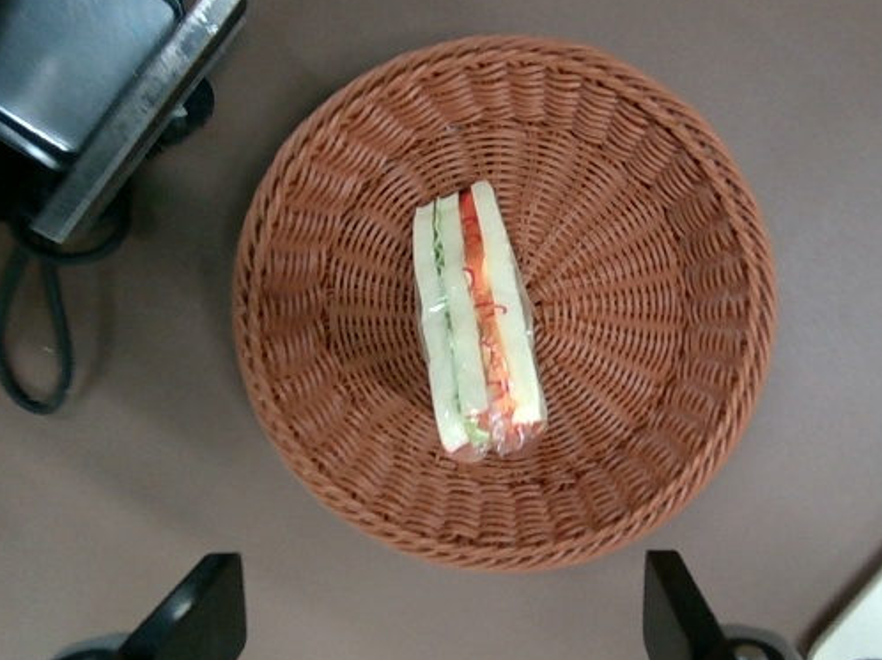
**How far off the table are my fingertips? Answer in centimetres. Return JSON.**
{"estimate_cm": 27.3}

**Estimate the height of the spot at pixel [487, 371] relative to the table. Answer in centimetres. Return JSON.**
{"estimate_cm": 11.3}

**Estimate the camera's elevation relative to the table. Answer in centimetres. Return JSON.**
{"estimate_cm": 42.5}

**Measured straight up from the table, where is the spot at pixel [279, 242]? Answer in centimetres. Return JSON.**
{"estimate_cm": 4.5}

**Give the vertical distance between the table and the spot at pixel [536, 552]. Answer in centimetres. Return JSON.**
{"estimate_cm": 5.8}

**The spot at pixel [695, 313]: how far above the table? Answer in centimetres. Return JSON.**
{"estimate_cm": 1.7}

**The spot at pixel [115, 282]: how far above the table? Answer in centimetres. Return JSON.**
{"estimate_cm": 0.0}

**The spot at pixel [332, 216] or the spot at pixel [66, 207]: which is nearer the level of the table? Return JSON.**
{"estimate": "spot at pixel [332, 216]"}

